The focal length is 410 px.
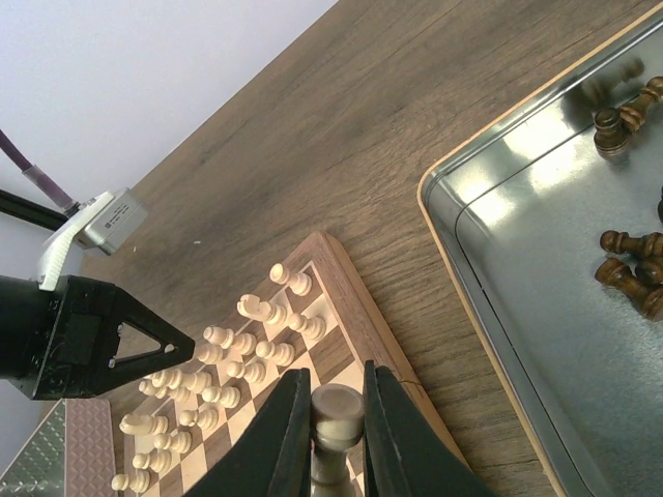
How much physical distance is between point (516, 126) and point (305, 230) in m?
0.20

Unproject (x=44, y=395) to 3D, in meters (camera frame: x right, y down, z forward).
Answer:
(-0.147, 0.075, 0.206)

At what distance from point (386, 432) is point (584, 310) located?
0.18 meters

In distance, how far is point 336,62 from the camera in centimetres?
45.4

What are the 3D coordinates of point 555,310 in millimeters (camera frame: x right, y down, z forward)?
(121, 33, 215)

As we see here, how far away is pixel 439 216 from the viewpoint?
0.24m

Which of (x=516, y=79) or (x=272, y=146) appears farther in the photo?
(x=272, y=146)

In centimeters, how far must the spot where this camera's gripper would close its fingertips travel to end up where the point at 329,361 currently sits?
17.7

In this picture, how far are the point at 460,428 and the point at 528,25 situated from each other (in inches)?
11.33

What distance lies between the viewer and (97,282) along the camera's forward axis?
0.751ft

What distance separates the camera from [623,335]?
192mm

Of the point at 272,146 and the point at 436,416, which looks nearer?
the point at 436,416

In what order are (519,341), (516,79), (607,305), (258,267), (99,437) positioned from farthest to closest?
(99,437), (258,267), (516,79), (519,341), (607,305)

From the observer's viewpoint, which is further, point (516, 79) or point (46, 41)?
point (46, 41)

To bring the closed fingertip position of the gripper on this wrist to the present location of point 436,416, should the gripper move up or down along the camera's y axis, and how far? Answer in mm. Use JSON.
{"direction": "down", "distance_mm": 61}

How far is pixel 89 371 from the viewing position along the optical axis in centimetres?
22.5

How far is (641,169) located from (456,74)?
0.540 ft

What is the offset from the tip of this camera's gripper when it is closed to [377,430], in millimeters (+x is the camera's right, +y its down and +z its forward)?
(7, -3, -26)

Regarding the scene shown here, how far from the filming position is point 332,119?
41.6 cm

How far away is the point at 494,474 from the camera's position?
8.07 inches

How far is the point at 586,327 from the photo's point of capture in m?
0.20

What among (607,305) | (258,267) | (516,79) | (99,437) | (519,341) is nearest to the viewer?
(607,305)

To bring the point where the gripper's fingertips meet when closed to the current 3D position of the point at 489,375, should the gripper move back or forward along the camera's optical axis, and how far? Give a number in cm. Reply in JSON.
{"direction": "forward", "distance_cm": 13.0}

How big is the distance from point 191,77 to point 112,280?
0.34 m

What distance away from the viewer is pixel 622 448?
0.18 metres

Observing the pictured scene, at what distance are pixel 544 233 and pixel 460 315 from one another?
6.8 cm

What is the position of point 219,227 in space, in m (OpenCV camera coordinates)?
(-0.131, -0.025, 0.480)
